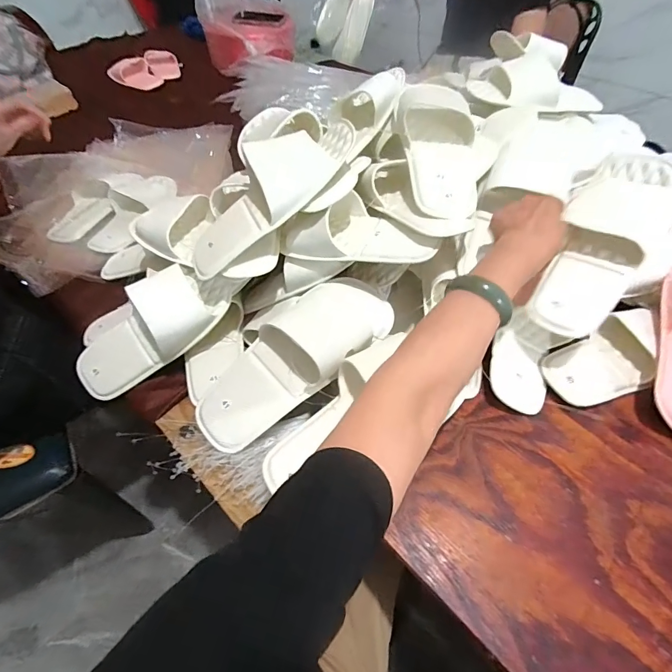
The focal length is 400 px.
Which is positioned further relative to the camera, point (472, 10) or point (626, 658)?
point (472, 10)

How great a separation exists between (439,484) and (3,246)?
2.757 feet

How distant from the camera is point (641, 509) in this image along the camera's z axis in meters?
0.412

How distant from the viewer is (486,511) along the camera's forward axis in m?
0.412

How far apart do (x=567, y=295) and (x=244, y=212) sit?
16.15 inches

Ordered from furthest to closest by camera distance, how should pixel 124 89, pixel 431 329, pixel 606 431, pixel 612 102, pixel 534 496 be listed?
pixel 612 102 > pixel 124 89 > pixel 606 431 > pixel 534 496 > pixel 431 329

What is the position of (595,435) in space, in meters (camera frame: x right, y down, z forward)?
(0.301, 0.115, 0.463)

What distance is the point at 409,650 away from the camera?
0.998m

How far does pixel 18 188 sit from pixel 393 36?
2.452 meters

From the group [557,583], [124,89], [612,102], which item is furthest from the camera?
[612,102]

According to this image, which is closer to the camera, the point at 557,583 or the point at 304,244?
the point at 557,583

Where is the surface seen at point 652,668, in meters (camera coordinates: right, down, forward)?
(0.264, 0.277, 0.333)

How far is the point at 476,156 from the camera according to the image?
509 mm

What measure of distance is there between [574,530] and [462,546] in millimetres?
115

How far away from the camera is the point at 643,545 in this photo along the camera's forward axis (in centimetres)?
39.1

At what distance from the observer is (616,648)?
0.338 meters

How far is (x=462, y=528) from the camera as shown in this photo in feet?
1.324

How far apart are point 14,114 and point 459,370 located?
84.8 centimetres

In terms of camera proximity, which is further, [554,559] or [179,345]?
[179,345]

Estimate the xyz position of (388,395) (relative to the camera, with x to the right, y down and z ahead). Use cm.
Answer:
(3.9, 4.4, 29.5)

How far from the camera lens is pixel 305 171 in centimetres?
48.9

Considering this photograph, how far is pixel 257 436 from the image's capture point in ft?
1.594

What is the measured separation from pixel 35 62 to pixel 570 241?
1.529 metres
